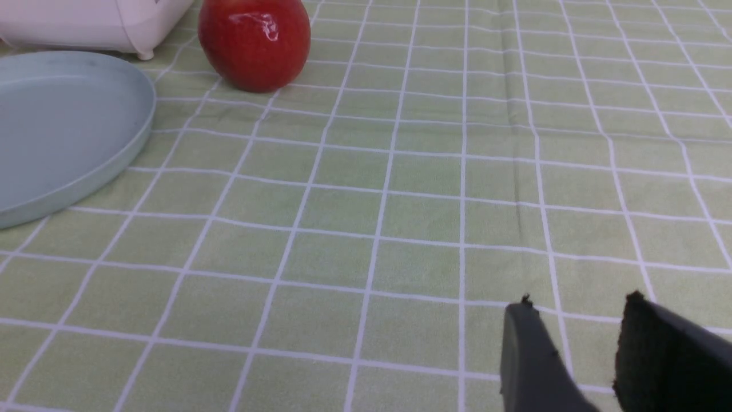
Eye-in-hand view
Weighing the spot at pixel [502, 78] against the spot at pixel [533, 265] for camera distance, the nearer is the spot at pixel [533, 265].
Between the spot at pixel [74, 367] and the spot at pixel [34, 227], the nearer to the camera turns out to be the spot at pixel [74, 367].
Relative to the camera, the spot at pixel [25, 122] sits at a depth of 36.6 cm.
The distance between the lens and the spot at pixel [68, 388] is 22.9 cm.
